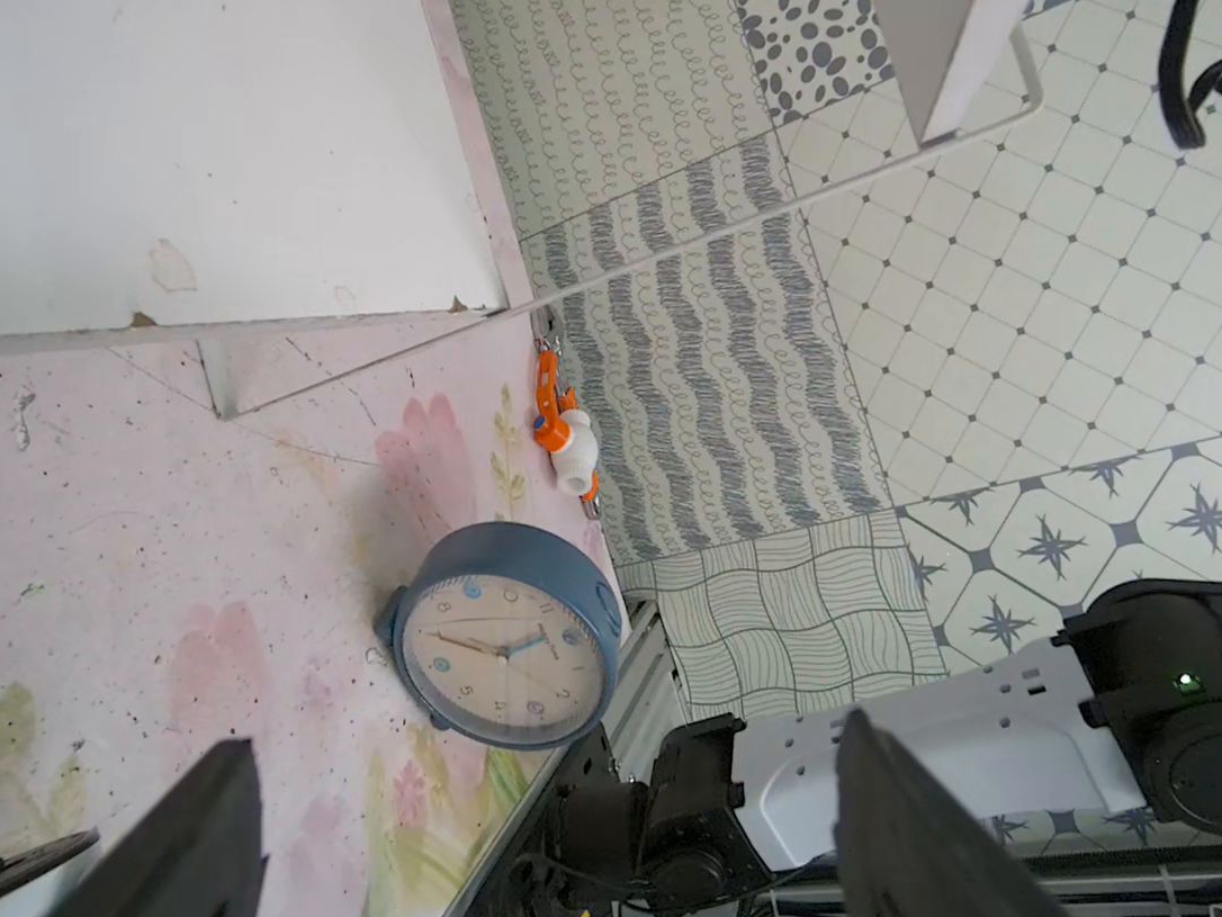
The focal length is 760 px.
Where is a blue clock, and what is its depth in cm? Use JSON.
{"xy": [504, 619], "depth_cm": 40.5}
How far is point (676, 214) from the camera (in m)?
0.77
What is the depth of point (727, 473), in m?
0.78
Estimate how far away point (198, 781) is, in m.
0.08
